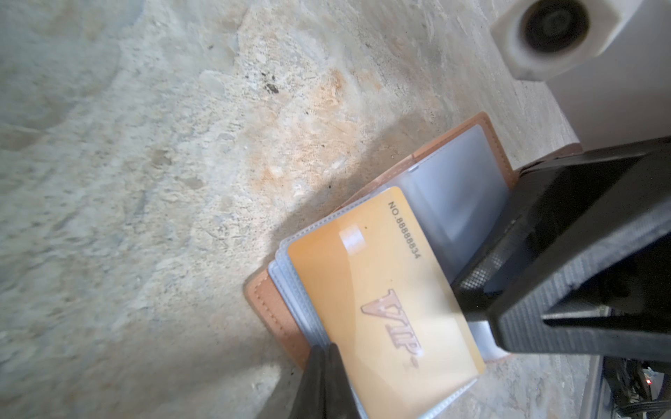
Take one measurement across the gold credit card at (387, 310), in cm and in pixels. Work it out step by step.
True size ≈ 5.1 cm
Opposite edges: (330, 339), (446, 281)
Size in the image = √((446 - 330)² + (339 - 281)²) = 130 px
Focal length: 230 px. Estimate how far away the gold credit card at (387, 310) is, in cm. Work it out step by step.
Distance from the camera = focal length × true size / size in the image = 230 × 5.1 / 130 = 9.0 cm
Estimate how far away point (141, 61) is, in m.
0.090
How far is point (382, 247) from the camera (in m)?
0.093
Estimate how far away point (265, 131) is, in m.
0.110
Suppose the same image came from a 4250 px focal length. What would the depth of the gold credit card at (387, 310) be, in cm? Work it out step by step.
Distance from the camera = focal length × true size / size in the image = 4250 × 5.1 / 130 = 166.7 cm
